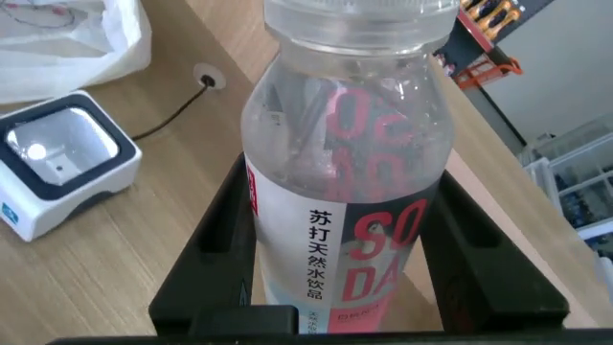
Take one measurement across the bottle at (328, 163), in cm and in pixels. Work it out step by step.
True size ≈ 5.4 cm
Edges: (246, 160), (443, 169)
Apparent size = sqrt((443 - 246)^2 + (169 - 160)^2) = 197 px
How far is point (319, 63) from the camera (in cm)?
7.1
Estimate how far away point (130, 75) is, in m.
0.43
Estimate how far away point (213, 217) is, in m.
0.09
